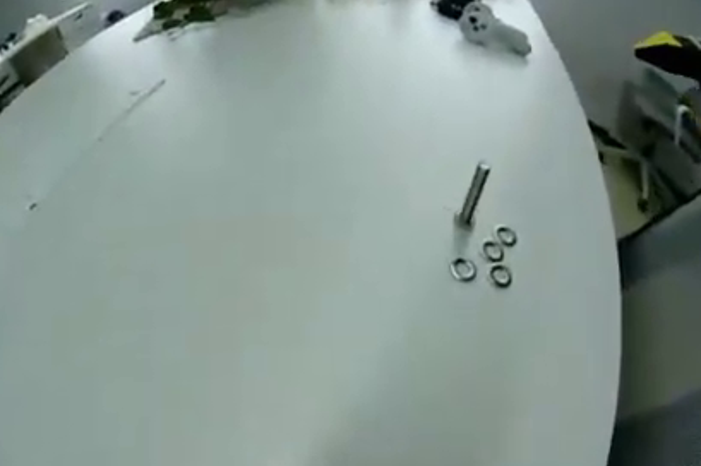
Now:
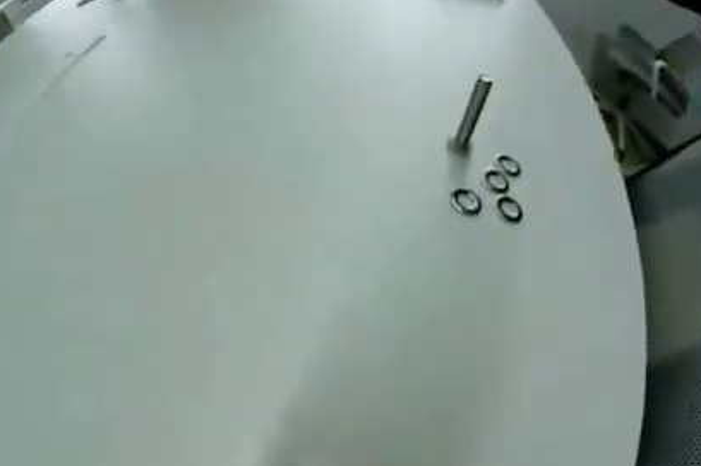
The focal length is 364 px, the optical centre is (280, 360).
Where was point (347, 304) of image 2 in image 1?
[359, 349]
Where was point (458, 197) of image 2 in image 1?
[457, 266]
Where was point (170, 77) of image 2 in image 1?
[226, 135]
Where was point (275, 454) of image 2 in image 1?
[295, 458]
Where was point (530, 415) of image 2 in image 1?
[500, 445]
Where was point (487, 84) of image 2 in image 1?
[485, 171]
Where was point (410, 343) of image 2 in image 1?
[405, 382]
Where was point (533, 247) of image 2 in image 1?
[518, 308]
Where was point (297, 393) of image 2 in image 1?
[316, 413]
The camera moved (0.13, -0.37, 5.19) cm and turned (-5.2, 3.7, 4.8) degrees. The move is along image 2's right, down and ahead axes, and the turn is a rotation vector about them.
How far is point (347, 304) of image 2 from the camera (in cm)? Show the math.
Match in image 1: (359, 349)
Lens distortion: small
Without the rotation = (359, 349) rotated by (5.2, -3.7, -4.8) degrees = (333, 311)
Shift in x = 333 − 347 = -14 px
Pixels from centre = 333 − 280 = 53 px
Depth = (focal length × move right − pixels from centre × move ahead) / shift = (364 × 0.13 − 53 × 5.19) / (-14) = (47.32 − 275.07) / (-14) = -227.75 / (-14) = 16.3 cm
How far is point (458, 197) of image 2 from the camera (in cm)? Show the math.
Match in image 1: (457, 266)
Lens distortion: too large to triangulate
Depth ≈ 17.3 cm
